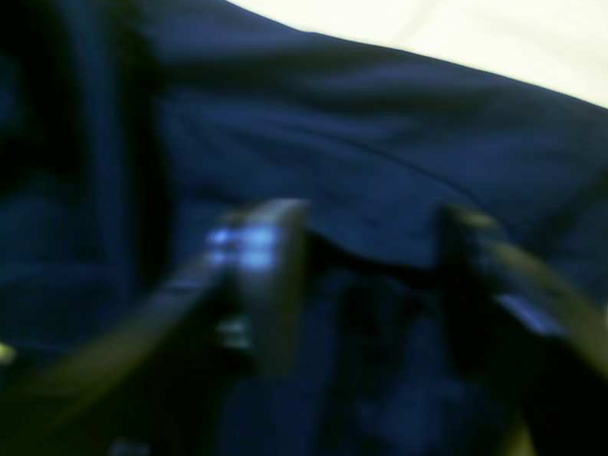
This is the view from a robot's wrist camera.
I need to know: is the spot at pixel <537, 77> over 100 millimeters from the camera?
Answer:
Yes
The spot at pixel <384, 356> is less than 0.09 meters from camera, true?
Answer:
No
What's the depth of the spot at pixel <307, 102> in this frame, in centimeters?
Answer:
21.7 centimeters
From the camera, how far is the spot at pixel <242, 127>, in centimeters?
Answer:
22.3 centimeters
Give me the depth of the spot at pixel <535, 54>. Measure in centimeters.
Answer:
21.8 centimeters
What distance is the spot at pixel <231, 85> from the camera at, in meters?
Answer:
0.228 meters
